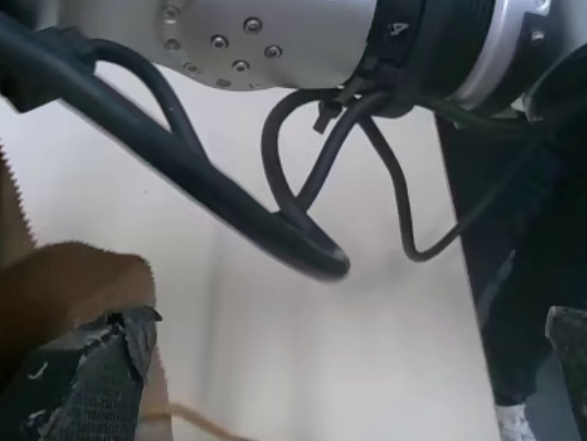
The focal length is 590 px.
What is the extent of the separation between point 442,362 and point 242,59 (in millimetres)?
182

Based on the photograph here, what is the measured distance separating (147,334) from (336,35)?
0.117 metres

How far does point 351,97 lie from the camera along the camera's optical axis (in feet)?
0.679

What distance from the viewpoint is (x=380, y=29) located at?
18.2 centimetres

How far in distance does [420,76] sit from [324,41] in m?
0.035

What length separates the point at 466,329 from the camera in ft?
0.996

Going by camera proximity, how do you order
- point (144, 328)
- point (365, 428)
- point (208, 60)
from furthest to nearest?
point (365, 428) > point (208, 60) > point (144, 328)

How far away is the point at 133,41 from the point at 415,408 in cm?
19.7

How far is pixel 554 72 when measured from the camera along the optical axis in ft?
0.650

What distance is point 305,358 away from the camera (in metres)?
0.285

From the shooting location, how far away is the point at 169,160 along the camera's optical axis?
10.4 cm

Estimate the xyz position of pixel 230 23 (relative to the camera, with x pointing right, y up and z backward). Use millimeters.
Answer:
(-18, 55, -171)

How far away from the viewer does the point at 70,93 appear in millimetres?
103

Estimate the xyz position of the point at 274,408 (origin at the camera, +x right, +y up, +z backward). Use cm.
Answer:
(-0.9, -8.6, -26.3)

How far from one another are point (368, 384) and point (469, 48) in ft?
0.522

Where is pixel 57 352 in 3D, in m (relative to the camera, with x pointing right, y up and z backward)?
(-0.031, -0.017, -0.076)

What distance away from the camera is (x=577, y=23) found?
190 mm

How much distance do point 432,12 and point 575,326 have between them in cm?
11.8

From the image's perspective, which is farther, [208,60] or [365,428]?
[365,428]

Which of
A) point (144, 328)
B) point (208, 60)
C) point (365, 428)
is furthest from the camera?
point (365, 428)

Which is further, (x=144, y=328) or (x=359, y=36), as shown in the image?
(x=359, y=36)

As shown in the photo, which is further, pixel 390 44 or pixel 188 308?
pixel 188 308

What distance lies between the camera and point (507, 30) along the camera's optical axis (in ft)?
0.614
